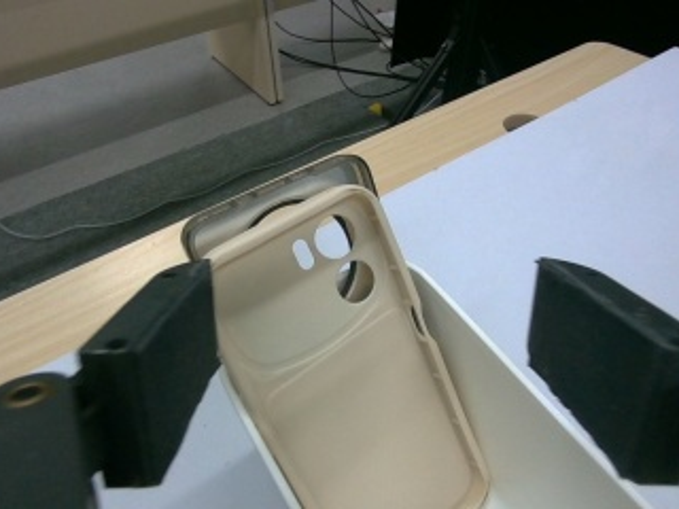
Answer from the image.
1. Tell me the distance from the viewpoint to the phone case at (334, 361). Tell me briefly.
Somewhere near 189mm.
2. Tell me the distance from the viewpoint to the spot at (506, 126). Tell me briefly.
Somewhere near 493mm.
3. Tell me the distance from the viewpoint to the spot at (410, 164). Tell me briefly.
Somewhere near 454mm.
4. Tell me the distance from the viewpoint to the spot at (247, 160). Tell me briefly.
Somewhere near 1552mm.
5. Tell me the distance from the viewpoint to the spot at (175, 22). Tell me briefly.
Somewhere near 1425mm.
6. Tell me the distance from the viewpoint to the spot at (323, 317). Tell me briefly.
Somewhere near 186mm.
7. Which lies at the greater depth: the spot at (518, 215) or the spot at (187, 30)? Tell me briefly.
The spot at (187, 30) sits farther back.
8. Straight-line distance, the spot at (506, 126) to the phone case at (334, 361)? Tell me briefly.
It comes to 397mm.
